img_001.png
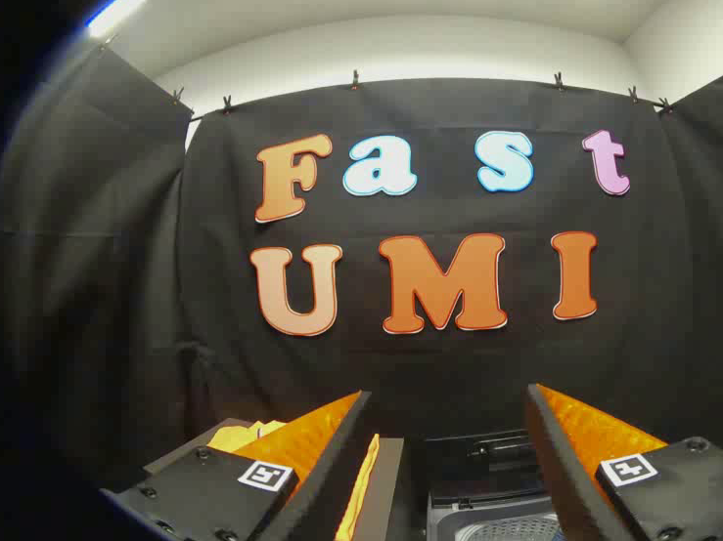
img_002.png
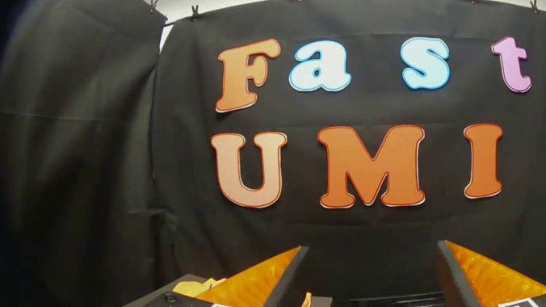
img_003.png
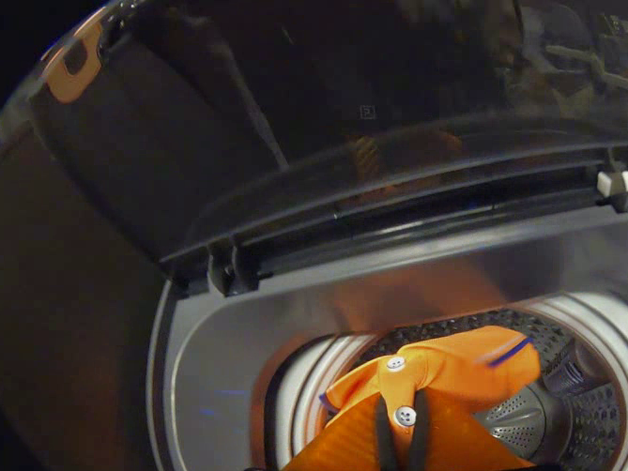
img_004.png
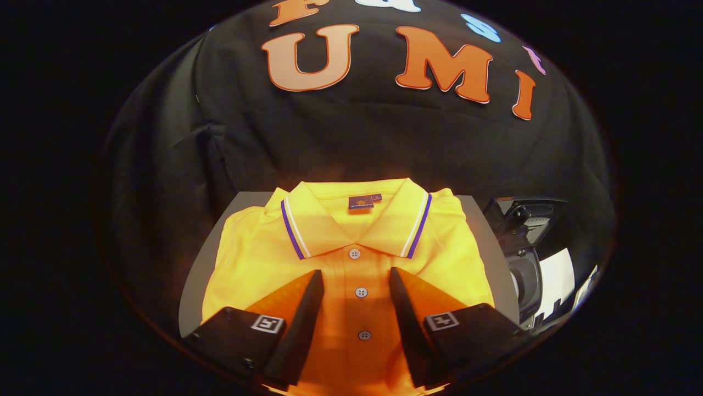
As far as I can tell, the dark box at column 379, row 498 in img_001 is 34.7 cm from the camera.
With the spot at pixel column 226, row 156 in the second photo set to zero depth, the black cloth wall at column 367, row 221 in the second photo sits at -22.1 cm.
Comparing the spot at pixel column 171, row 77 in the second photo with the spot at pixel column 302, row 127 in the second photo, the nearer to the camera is the spot at pixel column 302, row 127 in the second photo.
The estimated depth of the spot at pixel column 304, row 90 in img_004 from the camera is 48.1 cm.
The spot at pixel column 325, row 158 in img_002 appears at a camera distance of 93.8 cm.
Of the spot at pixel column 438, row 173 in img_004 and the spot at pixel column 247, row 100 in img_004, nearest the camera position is the spot at pixel column 247, row 100 in img_004.
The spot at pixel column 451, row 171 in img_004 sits 70.0 cm from the camera.
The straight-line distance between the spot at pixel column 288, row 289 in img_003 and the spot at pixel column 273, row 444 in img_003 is 14.7 cm.
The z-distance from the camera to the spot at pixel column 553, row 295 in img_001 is 85.8 cm.
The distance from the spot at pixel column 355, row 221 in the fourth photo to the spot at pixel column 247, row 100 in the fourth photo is 71.7 cm.
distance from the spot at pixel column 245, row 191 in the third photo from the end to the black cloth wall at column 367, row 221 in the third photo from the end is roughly 48.9 cm
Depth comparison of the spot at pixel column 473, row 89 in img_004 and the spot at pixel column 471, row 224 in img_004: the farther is the spot at pixel column 473, row 89 in img_004.
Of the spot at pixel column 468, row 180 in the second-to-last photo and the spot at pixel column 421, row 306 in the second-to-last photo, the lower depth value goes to the spot at pixel column 468, row 180 in the second-to-last photo.
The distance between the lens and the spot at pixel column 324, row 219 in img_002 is 93.4 cm.
